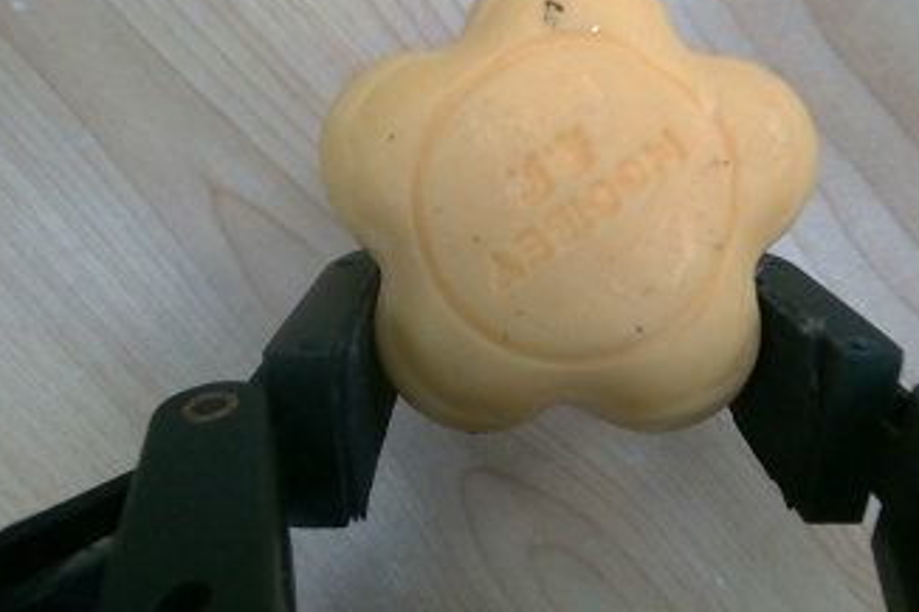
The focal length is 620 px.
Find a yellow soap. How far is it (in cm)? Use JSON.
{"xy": [568, 164], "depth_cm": 6.9}
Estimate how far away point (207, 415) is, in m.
0.07
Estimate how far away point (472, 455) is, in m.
0.13
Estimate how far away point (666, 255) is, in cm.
7.2
